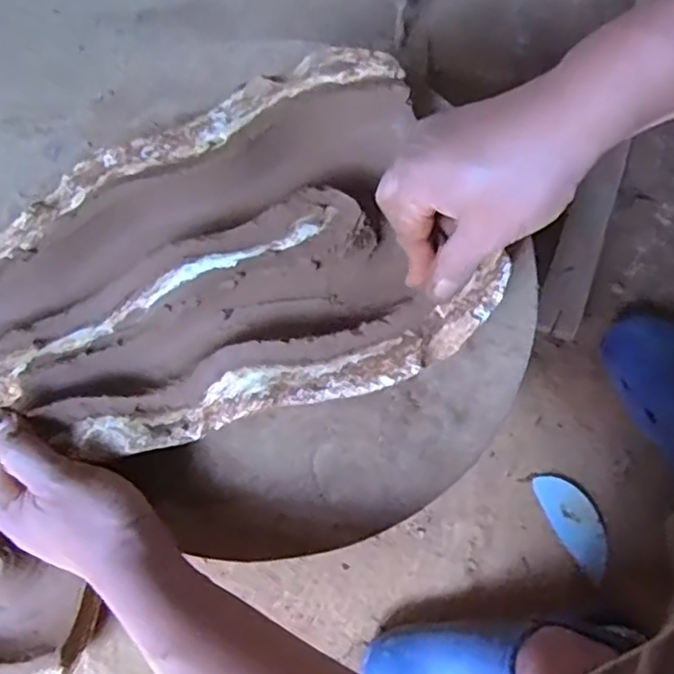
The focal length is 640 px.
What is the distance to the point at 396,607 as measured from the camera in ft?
2.21

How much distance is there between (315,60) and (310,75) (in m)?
0.01

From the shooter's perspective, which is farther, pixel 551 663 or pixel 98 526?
pixel 551 663

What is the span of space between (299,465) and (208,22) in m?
0.70

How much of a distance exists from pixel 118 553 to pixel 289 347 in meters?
0.15

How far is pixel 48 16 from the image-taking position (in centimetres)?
86.8

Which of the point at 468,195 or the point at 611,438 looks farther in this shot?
the point at 611,438

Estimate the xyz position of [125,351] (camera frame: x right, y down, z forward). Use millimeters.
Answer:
(-136, 9, 413)

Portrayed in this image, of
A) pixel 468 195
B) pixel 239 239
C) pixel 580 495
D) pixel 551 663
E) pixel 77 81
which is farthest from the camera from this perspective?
pixel 77 81

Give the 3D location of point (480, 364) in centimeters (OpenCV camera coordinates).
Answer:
(10.2, 1.9, 45.6)

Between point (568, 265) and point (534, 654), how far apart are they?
402 mm

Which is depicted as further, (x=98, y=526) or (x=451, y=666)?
(x=451, y=666)

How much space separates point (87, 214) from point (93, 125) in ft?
0.41

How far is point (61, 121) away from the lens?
0.82m

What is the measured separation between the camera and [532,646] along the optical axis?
56.7cm

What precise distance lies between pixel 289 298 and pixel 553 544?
449 mm

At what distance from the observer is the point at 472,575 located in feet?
2.24

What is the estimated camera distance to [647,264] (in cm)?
77.7

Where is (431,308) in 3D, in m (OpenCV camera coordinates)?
(0.060, -0.018, 0.409)

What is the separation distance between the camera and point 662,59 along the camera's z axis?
28.6 cm

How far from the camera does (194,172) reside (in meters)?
0.43

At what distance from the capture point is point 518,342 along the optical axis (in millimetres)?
462

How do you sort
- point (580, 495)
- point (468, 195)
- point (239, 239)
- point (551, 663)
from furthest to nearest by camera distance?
point (580, 495), point (551, 663), point (239, 239), point (468, 195)
